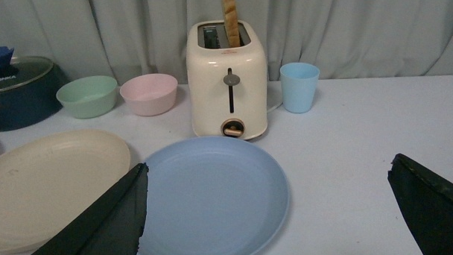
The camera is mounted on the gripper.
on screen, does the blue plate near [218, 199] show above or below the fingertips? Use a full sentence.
In the image, the blue plate near [218, 199] is below the fingertips.
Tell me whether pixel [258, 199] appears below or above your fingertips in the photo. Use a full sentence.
Pixel [258, 199] appears below the fingertips in the photo.
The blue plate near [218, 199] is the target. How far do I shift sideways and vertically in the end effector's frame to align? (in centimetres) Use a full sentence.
Aligning the claw with the blue plate near [218, 199] in gripper coordinates takes 2.8 centimetres left and 25.6 centimetres down.
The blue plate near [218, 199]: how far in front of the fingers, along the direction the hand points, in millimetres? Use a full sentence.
Projected onto the approach axis, the distance from the fingertips to the blue plate near [218, 199] comes to 208 millimetres.
